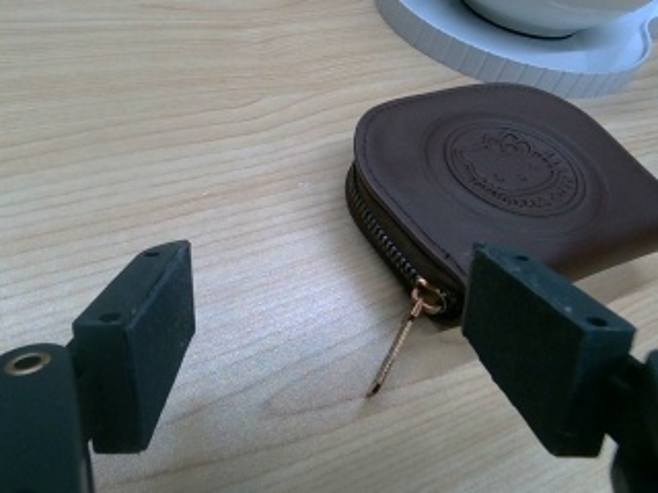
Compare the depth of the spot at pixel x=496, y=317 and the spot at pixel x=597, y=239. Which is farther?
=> Looks like the spot at pixel x=597, y=239.
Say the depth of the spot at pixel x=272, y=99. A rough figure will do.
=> About 20 centimetres from the camera.
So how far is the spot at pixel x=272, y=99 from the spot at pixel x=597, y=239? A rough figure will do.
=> My estimate is 14 centimetres.
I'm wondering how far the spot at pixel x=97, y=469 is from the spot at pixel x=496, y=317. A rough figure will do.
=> About 10 centimetres apart.
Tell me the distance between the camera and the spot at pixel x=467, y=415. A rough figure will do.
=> It's 13 centimetres away.
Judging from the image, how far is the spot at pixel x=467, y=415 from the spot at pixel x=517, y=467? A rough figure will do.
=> Roughly 2 centimetres in a straight line.
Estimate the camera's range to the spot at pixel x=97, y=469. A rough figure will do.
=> 10 centimetres.
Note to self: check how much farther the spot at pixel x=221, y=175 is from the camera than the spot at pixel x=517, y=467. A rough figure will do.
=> I'd say 4 centimetres.
